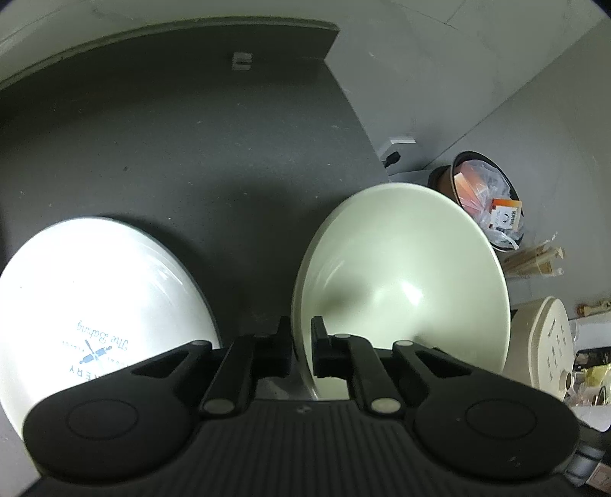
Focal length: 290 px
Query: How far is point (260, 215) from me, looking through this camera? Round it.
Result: about 21 centimeters
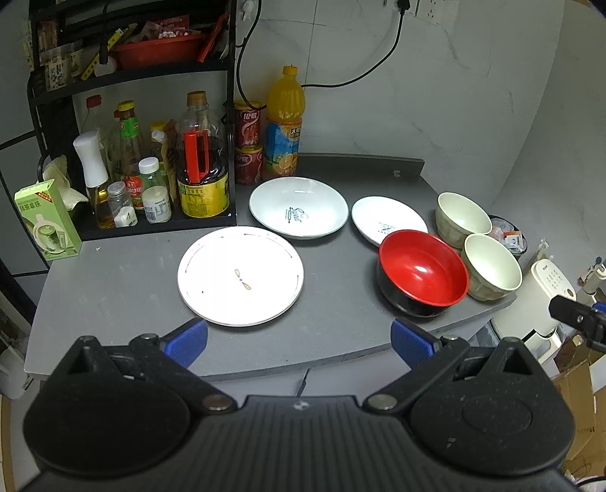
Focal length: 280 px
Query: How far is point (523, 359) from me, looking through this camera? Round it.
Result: about 7 centimeters
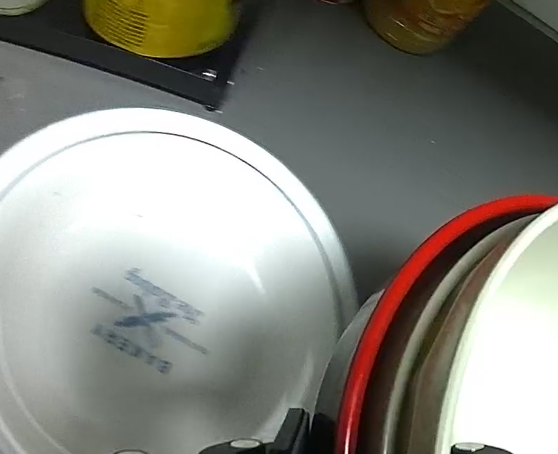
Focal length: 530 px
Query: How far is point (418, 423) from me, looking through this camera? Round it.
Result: about 11 centimeters
